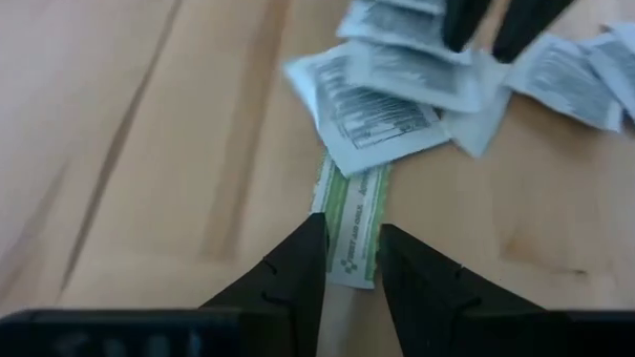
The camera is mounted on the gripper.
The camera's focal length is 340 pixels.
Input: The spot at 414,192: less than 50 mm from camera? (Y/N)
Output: N
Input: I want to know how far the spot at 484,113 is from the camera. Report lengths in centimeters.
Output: Approximately 13 cm
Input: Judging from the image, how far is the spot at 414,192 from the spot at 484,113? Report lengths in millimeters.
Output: Approximately 43 mm
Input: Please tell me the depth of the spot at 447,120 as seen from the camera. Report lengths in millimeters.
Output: Approximately 123 mm
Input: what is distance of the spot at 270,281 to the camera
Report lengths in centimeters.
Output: Approximately 7 cm
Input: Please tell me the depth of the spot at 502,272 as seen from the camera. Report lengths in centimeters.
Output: Approximately 11 cm
